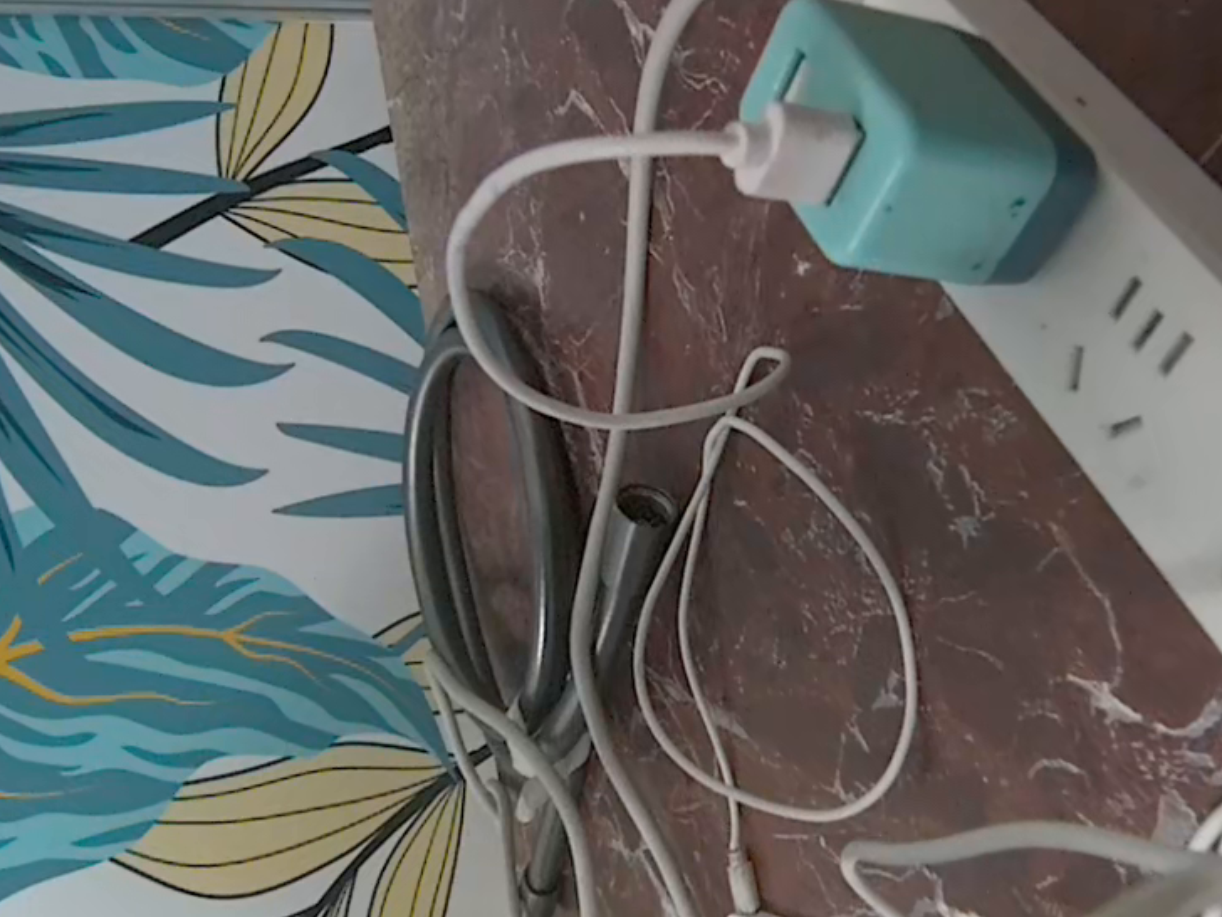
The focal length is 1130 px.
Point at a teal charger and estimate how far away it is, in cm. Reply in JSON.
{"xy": [969, 177], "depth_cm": 17.1}
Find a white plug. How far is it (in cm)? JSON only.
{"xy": [791, 148], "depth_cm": 16.3}
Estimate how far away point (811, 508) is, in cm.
33.0
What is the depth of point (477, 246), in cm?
55.2
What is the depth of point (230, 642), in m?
0.655
